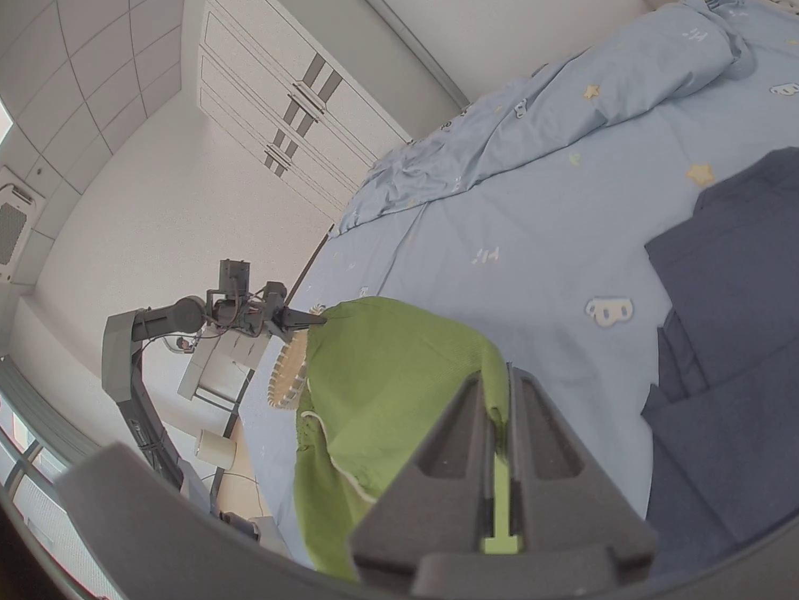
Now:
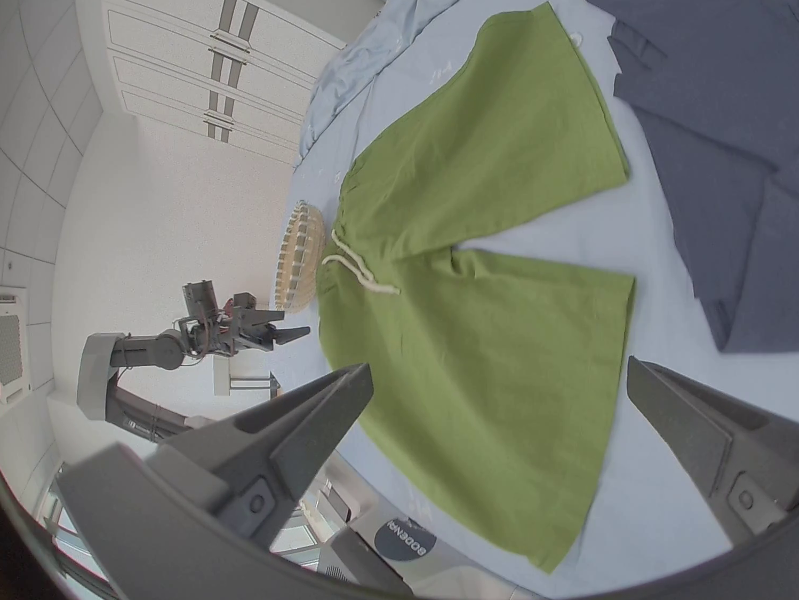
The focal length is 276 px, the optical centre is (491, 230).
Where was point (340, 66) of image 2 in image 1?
[399, 171]
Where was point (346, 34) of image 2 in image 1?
[415, 131]
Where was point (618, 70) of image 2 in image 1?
[656, 379]
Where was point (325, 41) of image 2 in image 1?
[394, 131]
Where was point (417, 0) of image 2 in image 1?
[484, 150]
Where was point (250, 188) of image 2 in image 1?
[287, 224]
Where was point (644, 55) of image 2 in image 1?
[686, 376]
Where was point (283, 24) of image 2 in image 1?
[360, 102]
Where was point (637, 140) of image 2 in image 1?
[644, 468]
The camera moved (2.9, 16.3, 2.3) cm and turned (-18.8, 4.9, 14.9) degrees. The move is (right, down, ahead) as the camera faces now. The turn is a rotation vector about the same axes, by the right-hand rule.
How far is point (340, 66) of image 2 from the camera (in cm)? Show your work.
Same point in image 1: (399, 171)
Lens distortion: too large to triangulate
Depth by eye ~ 76.5 cm
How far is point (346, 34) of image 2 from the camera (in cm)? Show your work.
Same point in image 1: (415, 131)
Lens distortion: too large to triangulate
Depth by eye ~ 108.0 cm
